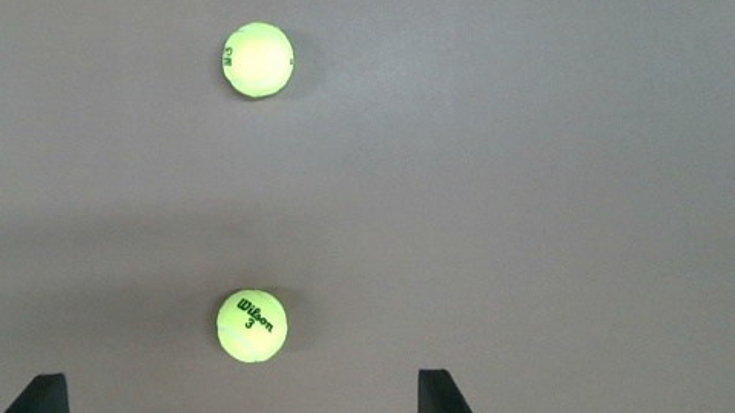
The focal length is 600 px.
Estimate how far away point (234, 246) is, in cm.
60.3
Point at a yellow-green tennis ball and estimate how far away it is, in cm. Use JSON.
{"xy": [250, 317], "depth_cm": 54.7}
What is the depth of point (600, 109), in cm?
59.6
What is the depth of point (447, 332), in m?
0.61
